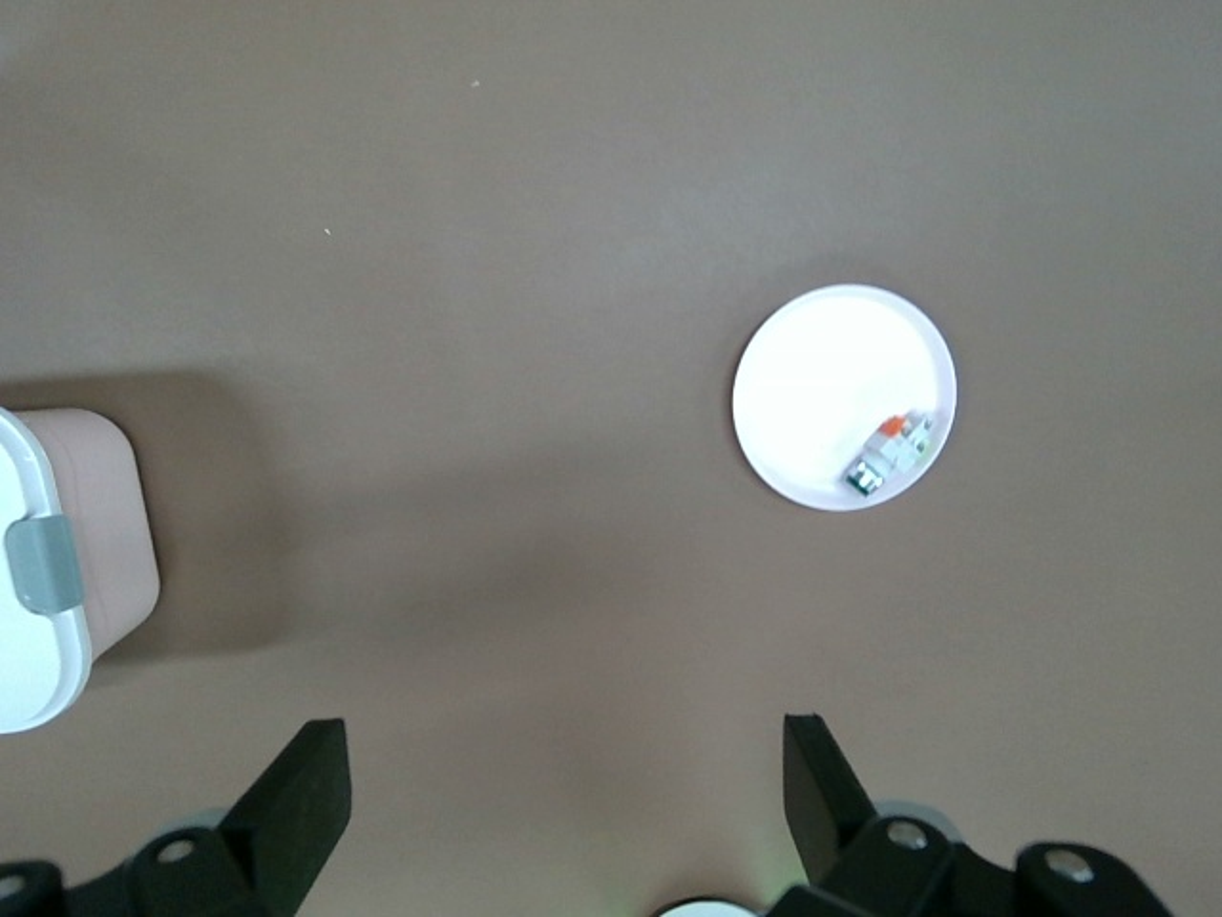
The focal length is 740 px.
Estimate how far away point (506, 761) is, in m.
0.68
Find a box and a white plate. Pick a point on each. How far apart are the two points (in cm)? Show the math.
Box: pixel (37, 633), depth ≈ 49.2 cm
White plate: pixel (810, 363), depth ≈ 61.4 cm
Difference in the image plane ≈ 58.5 cm
Depth difference = 61.4 − 49.2 = 12.2 cm
Straight-line distance = √(difference in the image plane² + depth difference²) = √(58.5² + 12.2²) = 59.8 cm
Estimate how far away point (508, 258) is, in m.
0.60
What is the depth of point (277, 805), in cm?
11.8
